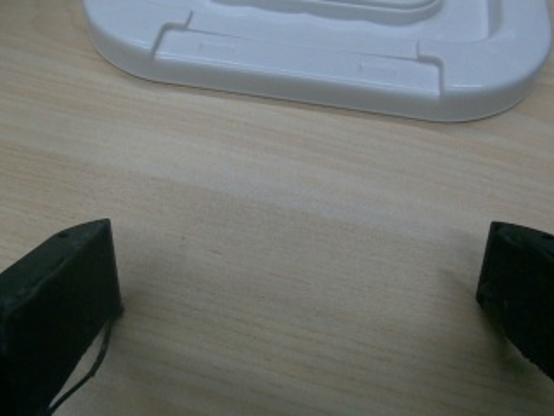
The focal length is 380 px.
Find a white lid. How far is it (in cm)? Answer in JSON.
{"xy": [314, 44], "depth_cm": 13.3}
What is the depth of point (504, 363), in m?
0.09
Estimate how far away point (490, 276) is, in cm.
8.0
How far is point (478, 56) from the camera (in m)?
0.12
